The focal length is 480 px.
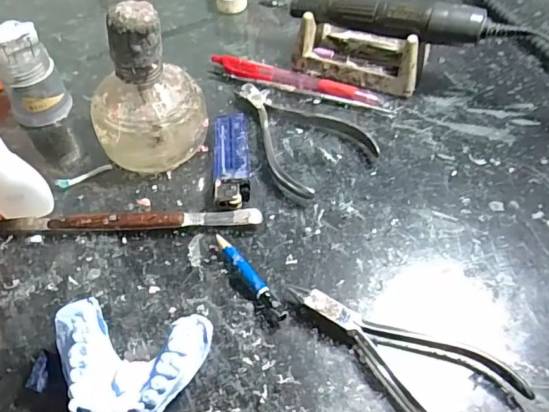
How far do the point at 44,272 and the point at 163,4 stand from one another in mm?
302

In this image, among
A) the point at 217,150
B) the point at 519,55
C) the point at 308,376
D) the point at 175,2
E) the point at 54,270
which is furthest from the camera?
the point at 175,2

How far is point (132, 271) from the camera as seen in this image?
10.97 inches

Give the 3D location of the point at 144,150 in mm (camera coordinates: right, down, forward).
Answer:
(-90, -38, 324)

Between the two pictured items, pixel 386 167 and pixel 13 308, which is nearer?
pixel 13 308

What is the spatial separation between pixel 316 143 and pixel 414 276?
120mm

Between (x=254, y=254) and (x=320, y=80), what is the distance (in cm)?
16.0

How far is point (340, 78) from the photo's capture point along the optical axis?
387 millimetres

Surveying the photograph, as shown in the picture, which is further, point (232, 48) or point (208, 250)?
point (232, 48)

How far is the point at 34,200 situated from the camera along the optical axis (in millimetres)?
291

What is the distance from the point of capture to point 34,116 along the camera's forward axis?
352mm

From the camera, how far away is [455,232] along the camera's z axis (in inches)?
11.77

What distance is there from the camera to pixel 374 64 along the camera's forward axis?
387mm

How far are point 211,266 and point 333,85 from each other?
17.7 cm

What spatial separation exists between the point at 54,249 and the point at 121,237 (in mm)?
42

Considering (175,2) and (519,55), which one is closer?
(519,55)

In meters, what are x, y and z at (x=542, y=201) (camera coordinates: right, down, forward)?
(0.171, -0.003, 0.315)

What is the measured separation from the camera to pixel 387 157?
339 mm

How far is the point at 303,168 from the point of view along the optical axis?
1.092 ft

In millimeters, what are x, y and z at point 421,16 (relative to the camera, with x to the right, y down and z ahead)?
(104, -135, 348)

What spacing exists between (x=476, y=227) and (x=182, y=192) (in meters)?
0.189

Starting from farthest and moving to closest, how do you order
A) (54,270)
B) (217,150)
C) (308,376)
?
(217,150), (54,270), (308,376)

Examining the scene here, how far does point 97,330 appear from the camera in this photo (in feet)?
0.772
